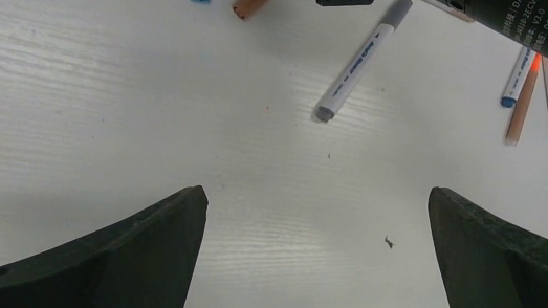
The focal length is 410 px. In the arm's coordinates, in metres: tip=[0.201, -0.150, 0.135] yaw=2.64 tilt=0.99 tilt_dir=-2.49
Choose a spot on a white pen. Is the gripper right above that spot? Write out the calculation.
White pen: at (362, 63)
Going straight down, the gripper lands at: (218, 174)
Offset right in the image ≈ 0.105 m
Offset up in the image ≈ 0.078 m
Image right, in the arm's axes = (cos(yaw), sin(yaw)) = (cos(2.64), sin(2.64)) = (-0.877, 0.481)
Image up, in the arm's axes = (-sin(yaw), cos(yaw)) = (-0.481, -0.877)
Move = offset right × image right + offset up × image up = 0.105 × (-0.877, 0.481) + 0.078 × (-0.481, -0.877) = (-0.130, -0.018) m
New position = tip + move = (0.201, -0.150) + (-0.130, -0.018) = (0.071, -0.168) m
Distance to move = √((-0.130)² + (-0.018)²) = 0.131 m
Lined up (within 0.02 m)? 0.131 ≥ 0.02, so no
